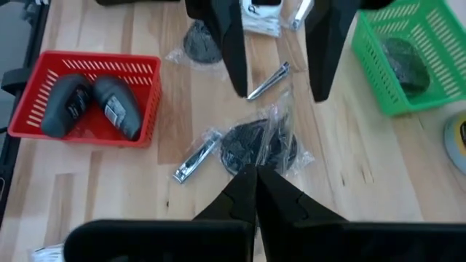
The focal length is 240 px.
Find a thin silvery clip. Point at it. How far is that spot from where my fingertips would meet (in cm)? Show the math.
Where the fingertips would meet: at (256, 172), depth ≈ 10.9 cm
Thin silvery clip: at (185, 171), depth ≈ 28.6 cm
Ahead = object depth − fingertip depth = 28.6 − 10.9 = 17.7 cm
Right of the fingertips ≈ -6.8 cm
Down from the fingertips ≈ 2.9 cm
Total distance = √(ahead² + right² + down²) = √(17.7² + (-6.8)² + 2.9²) = 19.2 cm
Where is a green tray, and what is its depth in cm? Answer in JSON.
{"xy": [419, 21], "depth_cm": 33.1}
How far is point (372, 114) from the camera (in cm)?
31.5
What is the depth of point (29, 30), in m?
0.375
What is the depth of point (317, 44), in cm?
14.1
